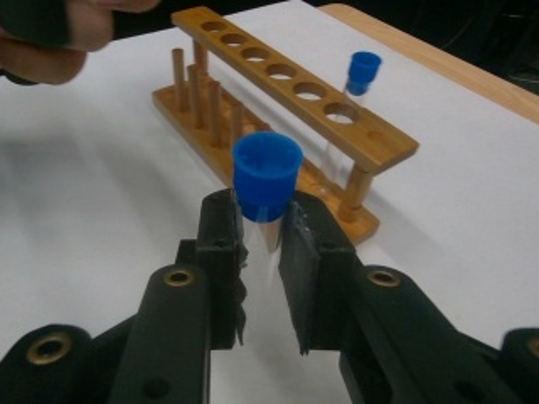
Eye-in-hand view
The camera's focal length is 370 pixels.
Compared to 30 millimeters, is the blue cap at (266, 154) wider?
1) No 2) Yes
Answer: 1
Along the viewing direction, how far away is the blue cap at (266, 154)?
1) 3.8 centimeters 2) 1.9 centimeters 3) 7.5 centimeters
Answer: 3
